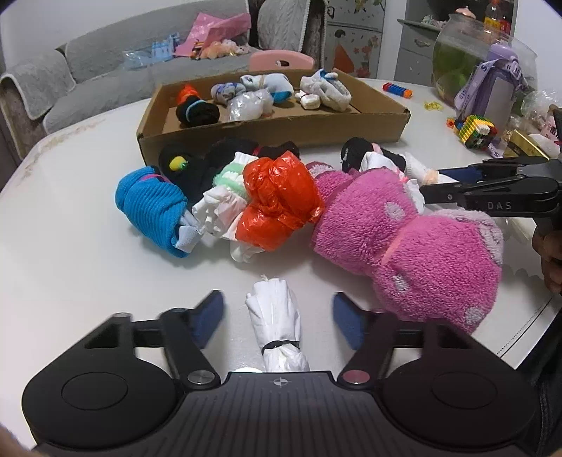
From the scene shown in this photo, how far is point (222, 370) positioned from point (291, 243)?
106 mm

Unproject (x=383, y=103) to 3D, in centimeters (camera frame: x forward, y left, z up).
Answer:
(31.7, -14.6, 19.5)

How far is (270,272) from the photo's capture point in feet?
0.607

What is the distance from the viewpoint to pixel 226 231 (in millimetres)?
171

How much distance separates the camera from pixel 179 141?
23.6cm

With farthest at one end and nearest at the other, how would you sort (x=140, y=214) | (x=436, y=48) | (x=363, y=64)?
1. (x=363, y=64)
2. (x=436, y=48)
3. (x=140, y=214)

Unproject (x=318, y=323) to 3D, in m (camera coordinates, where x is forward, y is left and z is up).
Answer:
(0.161, -0.024, -0.052)

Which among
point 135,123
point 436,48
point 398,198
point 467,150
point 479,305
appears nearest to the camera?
point 479,305

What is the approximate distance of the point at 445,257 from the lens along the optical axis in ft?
0.375

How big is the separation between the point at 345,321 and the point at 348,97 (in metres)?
0.353

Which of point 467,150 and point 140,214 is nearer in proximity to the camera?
point 140,214

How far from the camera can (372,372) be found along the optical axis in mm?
63

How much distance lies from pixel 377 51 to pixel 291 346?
1751 millimetres

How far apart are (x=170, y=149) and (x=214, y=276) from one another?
129 millimetres

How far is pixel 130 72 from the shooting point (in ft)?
3.229

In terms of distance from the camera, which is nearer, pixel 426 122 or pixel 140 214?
pixel 140 214

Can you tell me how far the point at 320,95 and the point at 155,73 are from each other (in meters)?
1.027

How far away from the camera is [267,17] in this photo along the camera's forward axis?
100.0 centimetres

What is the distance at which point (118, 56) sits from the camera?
1040mm

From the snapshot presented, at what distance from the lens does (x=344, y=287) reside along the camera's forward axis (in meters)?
0.178

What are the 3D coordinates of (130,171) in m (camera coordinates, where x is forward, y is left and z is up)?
(0.272, 0.181, 0.084)

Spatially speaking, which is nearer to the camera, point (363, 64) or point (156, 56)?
point (156, 56)

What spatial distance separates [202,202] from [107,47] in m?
1.685
